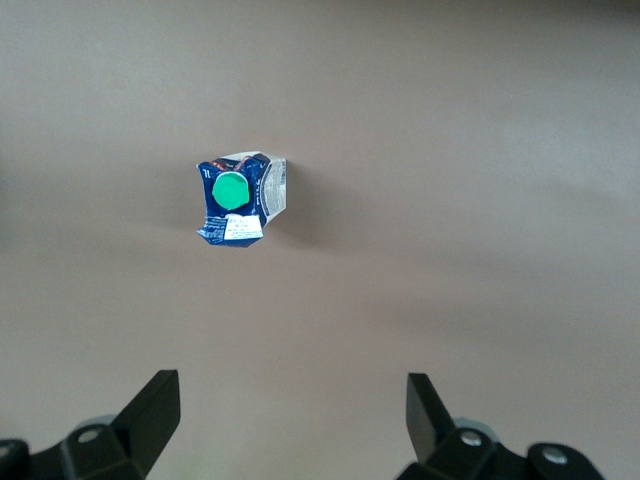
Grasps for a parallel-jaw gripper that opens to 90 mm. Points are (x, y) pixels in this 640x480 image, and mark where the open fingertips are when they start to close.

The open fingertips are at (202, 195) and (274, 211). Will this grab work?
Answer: Yes

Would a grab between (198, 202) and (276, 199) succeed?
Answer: Yes

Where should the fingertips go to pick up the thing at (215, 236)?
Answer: [[202, 203], [273, 200]]

